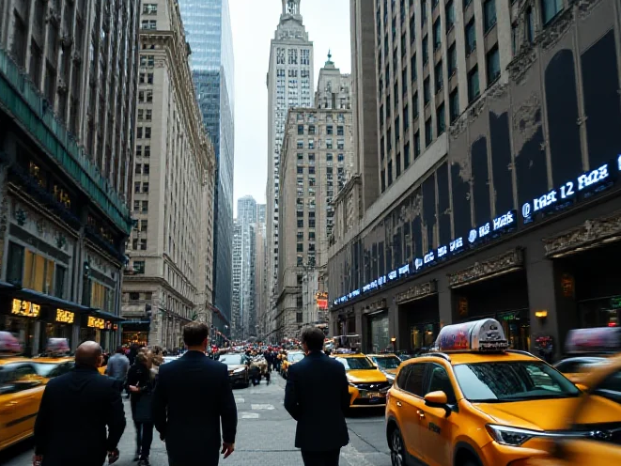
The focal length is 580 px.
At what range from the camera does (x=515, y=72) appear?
2459 cm

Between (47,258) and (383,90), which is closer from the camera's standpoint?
(47,258)

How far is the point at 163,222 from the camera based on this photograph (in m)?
72.8

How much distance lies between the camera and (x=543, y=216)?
855 inches

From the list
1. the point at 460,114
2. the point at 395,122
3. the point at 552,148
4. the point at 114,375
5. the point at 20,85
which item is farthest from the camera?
the point at 395,122

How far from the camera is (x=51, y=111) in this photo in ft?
98.5

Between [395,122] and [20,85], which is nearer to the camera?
[20,85]

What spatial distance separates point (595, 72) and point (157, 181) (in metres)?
60.8

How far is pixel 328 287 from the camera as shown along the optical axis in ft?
245

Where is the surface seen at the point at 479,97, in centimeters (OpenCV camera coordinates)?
(819, -658, 2829)

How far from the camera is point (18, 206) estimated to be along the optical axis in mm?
26941

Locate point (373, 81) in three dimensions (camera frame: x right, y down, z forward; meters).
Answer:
(6.16, -14.84, 57.00)

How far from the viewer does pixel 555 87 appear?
2131 cm

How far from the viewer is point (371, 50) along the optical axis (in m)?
58.2

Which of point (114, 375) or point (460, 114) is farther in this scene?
point (460, 114)

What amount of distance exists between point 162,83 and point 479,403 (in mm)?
75947

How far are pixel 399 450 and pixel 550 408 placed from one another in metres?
2.89

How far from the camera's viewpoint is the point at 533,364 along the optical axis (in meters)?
7.29

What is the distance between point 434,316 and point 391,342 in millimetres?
7461

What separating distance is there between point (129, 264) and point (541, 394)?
2518 inches

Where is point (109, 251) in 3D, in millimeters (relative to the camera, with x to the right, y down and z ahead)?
(-15808, 1437, 45899)

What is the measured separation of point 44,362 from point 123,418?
338 inches

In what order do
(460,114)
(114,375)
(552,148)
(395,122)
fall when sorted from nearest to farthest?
(114,375) → (552,148) → (460,114) → (395,122)
